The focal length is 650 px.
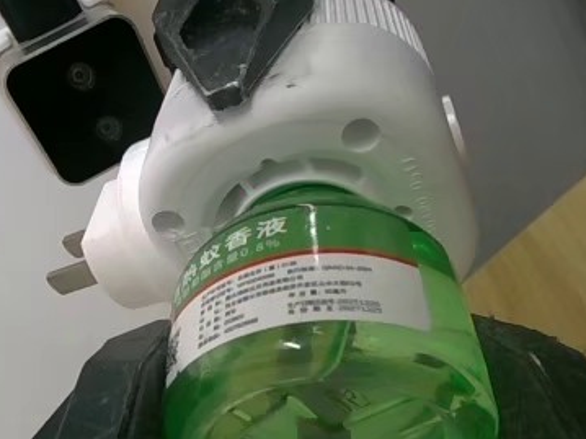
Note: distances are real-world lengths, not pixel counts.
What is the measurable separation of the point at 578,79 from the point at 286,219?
3.038 feet

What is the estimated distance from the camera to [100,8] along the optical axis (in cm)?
17.4

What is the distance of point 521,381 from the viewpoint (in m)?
0.07

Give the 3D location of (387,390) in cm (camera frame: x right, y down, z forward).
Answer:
(1.1, 2.0, 7.3)

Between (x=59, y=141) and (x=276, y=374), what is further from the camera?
(x=59, y=141)

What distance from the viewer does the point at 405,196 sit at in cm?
10.4

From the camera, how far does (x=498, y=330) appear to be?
3.32 inches

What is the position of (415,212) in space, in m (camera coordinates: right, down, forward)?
(0.020, -0.001, 0.107)

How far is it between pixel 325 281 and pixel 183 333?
0.02 metres

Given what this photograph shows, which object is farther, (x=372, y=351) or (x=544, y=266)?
(x=544, y=266)

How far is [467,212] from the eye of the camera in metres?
0.11

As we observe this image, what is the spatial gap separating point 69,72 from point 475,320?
13.4cm

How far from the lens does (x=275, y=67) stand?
99mm

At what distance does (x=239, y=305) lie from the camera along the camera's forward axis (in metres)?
0.07

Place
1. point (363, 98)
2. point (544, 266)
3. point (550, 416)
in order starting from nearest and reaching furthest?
point (550, 416) → point (363, 98) → point (544, 266)

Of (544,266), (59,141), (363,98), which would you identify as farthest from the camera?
(544,266)

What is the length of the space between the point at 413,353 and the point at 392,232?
1.8cm

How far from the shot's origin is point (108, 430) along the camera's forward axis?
0.07 metres

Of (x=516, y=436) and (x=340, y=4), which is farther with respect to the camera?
(x=340, y=4)

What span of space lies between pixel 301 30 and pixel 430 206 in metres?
0.03

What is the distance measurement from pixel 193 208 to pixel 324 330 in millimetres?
40

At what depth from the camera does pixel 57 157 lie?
184 millimetres

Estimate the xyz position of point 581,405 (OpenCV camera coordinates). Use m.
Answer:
(0.031, 0.020, 0.069)
